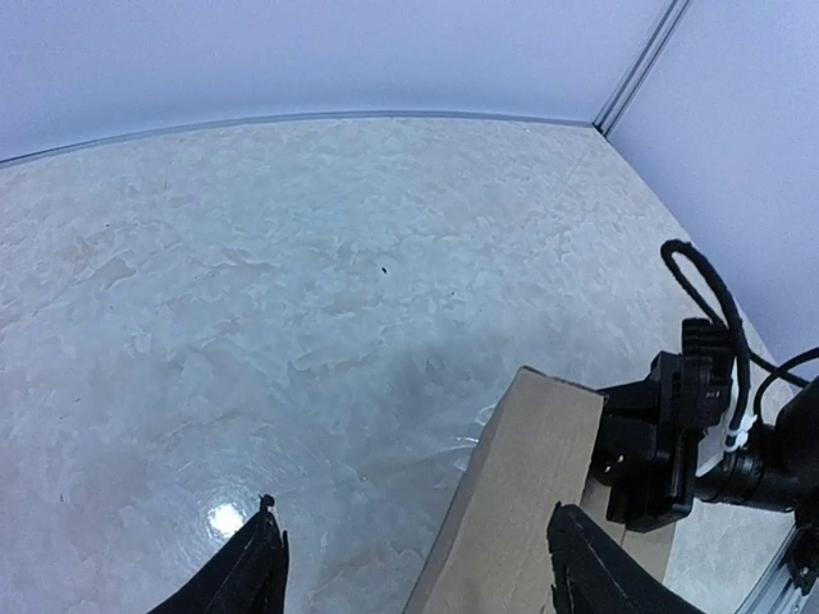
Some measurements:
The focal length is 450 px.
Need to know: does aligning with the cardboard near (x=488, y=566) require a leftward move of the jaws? No.
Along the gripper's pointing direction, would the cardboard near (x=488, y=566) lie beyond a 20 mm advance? Yes.
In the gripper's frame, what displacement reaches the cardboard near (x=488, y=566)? Right: 33 mm, then down: 93 mm, then forward: 45 mm.
